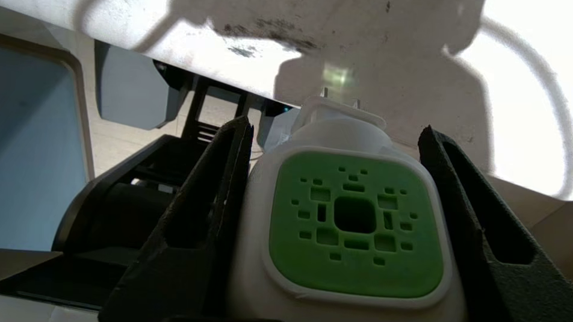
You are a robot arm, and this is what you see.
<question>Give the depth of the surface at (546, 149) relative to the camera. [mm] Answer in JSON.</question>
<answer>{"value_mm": 242}</answer>
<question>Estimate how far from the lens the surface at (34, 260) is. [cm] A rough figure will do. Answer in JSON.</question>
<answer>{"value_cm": 33}</answer>
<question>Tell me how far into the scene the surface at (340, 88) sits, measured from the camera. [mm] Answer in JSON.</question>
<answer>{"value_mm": 225}</answer>
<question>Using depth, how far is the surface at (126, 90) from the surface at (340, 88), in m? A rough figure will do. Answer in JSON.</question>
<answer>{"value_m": 0.81}</answer>
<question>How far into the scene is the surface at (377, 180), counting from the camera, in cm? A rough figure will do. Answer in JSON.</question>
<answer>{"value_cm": 9}</answer>
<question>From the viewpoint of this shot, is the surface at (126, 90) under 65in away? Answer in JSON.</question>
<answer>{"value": true}</answer>
